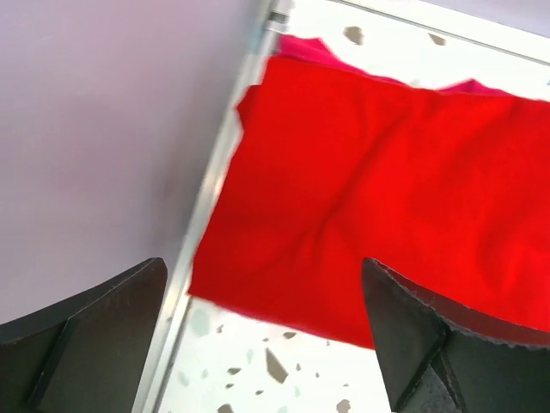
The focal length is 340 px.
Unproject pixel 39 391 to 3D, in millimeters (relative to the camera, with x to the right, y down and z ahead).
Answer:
(-51, 38, 70)

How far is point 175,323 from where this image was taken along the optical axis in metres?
0.291

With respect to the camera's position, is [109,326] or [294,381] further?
[294,381]

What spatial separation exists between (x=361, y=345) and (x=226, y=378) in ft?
0.396

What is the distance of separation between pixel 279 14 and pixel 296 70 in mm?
70

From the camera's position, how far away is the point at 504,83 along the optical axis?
0.288m

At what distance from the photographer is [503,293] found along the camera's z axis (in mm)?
279

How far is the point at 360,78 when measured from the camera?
27.6 cm

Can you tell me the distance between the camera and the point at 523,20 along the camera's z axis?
28.7 cm

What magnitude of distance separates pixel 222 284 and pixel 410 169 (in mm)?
179

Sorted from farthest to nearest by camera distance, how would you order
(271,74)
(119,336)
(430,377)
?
(271,74) > (119,336) > (430,377)

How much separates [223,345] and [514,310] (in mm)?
251

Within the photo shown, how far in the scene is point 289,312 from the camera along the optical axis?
0.898 feet

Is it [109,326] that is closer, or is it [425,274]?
[109,326]

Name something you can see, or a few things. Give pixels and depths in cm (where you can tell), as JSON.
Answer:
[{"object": "red t-shirt", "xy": [405, 190], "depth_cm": 27.2}, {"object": "purple wall", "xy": [103, 130]}]

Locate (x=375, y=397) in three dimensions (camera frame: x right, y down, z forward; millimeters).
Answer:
(83, 163, 287)

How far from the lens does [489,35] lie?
29.0 cm

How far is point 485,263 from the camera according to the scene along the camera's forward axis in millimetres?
276
